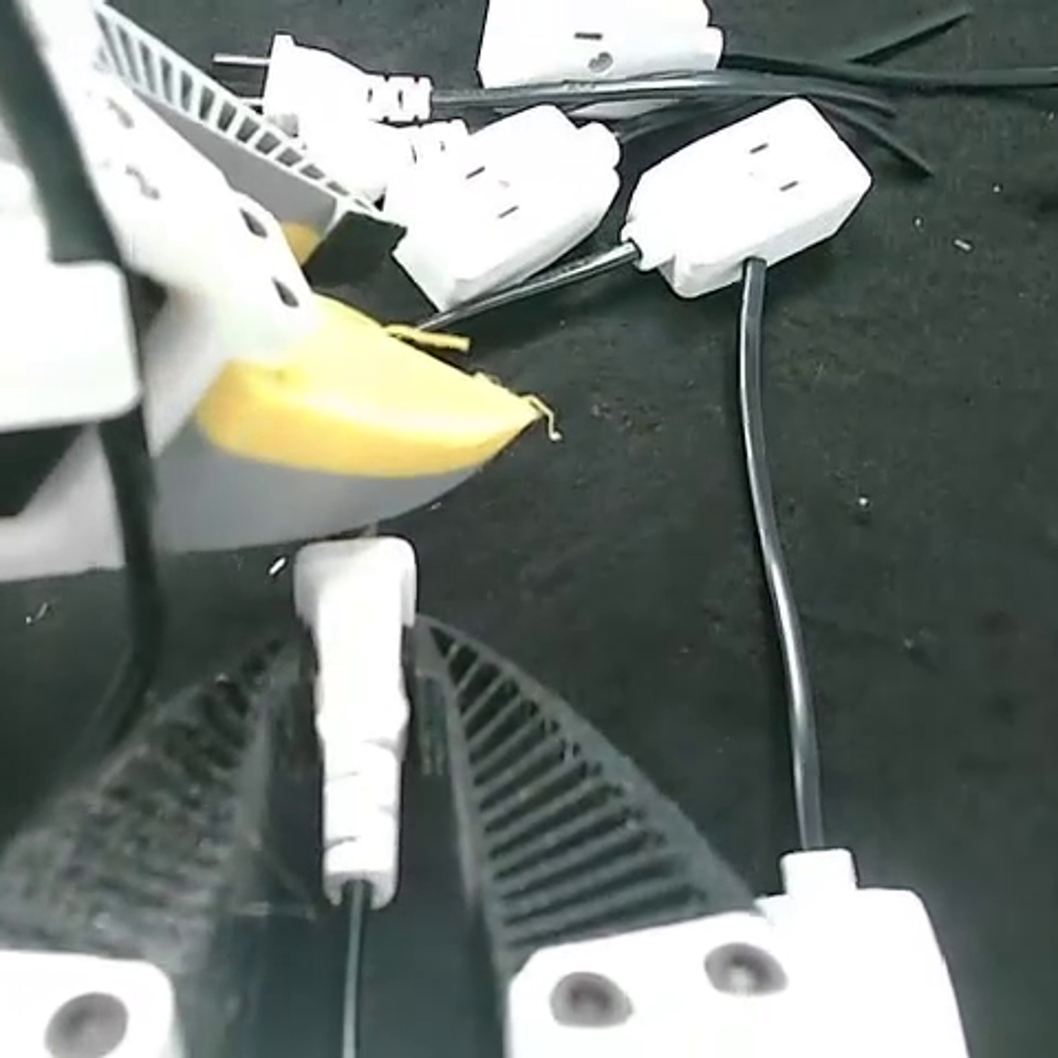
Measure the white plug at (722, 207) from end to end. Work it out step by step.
Physical size ≈ 5.3 cm
Edge pixels: (637, 247), (849, 150)
Size in pixels = √((849 − 637)² + (247 − 150)²) = 233 px
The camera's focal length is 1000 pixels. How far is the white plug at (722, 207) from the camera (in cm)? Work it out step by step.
Depth = focal length × physical size / size in pixels = 1000 × 5.3 / 233 = 22.7 cm
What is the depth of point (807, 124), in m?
0.228
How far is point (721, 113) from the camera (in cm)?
25.3
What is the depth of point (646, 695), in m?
0.202
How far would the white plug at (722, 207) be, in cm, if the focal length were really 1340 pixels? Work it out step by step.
Depth = focal length × physical size / size in pixels = 1340 × 5.3 / 233 = 30.5 cm
